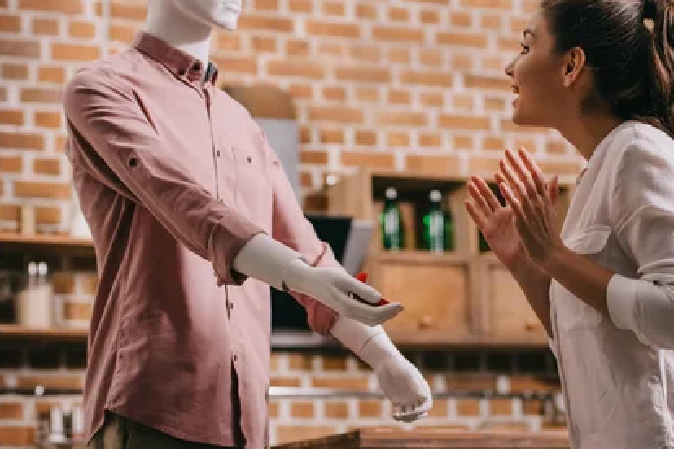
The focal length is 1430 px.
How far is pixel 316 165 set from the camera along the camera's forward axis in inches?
209

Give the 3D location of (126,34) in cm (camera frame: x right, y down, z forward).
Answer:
(-75, -68, 515)

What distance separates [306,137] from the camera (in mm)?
5315

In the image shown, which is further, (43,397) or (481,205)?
(43,397)

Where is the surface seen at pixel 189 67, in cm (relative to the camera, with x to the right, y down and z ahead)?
(-21, -23, 208)

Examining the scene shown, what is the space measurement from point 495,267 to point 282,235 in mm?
3028

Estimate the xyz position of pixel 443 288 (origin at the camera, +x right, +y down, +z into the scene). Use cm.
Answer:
(38, 23, 506)

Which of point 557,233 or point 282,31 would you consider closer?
point 557,233

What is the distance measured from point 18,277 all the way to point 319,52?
1411 millimetres

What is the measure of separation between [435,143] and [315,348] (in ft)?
3.14

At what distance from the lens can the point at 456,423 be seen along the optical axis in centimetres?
533

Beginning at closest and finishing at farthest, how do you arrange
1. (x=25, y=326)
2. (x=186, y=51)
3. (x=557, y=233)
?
(x=557, y=233) < (x=186, y=51) < (x=25, y=326)

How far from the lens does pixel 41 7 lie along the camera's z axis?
507cm

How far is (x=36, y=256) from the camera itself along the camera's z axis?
4868 mm

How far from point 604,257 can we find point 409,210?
11.8 ft

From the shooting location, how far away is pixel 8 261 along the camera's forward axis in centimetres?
486

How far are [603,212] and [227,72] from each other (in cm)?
366

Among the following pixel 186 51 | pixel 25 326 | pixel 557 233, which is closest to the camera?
pixel 557 233

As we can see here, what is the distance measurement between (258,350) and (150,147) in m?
0.32

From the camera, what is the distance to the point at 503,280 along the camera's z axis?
5.14 meters

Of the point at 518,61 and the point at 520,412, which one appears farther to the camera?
the point at 520,412

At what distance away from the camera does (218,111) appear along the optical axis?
209 centimetres

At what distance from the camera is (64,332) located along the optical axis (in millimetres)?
4652
